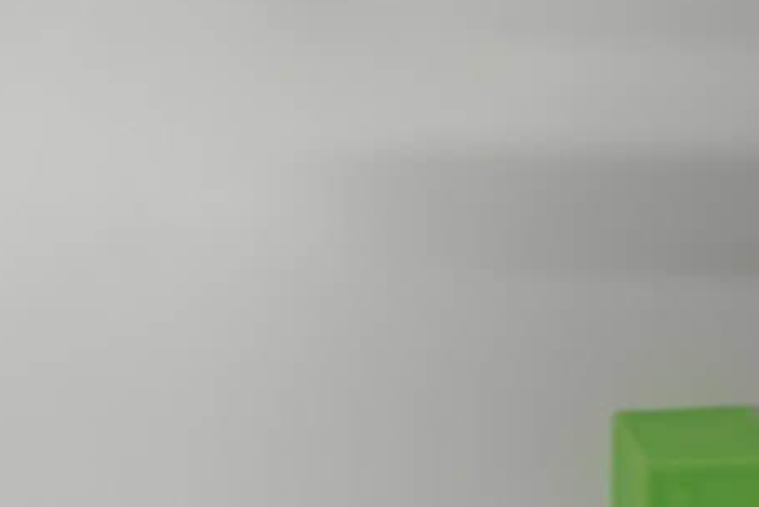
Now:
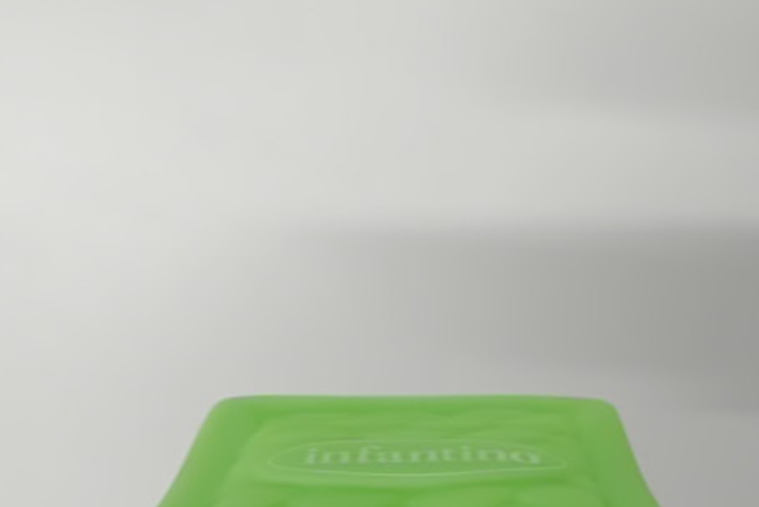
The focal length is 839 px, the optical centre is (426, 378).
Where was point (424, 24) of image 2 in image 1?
[622, 109]
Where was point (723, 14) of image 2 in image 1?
out of view
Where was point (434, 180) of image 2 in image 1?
[627, 229]
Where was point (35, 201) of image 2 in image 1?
[313, 260]
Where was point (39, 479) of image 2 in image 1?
[306, 475]
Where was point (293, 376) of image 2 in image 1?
[509, 387]
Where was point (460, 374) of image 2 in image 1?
[645, 381]
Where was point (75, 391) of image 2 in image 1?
[338, 405]
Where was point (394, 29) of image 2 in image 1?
[598, 114]
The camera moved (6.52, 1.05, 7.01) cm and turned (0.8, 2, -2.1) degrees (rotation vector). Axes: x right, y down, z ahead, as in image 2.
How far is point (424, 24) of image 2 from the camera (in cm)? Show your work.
Same point in image 1: (622, 109)
Lens distortion: small
Without the rotation = (622, 109) rotated by (-0.8, -2, 2.1) degrees = (600, 131)
Disparity in x = 600 − 424 = 176 px
Pixels from centre = 600 − 426 = 174 px
Depth = (focal length × move right − pixels from centre × move ahead) ÷ disparity = (839 × 6.52 − 174 × 7.01) ÷ 176 = (5470.28 − 1219.74) ÷ 176 = 4250.54 ÷ 176 = 24.2 cm
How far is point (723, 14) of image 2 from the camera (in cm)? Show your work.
Same point in image 1: out of view, so can't triangulate
Depth ≈ 24.2 cm
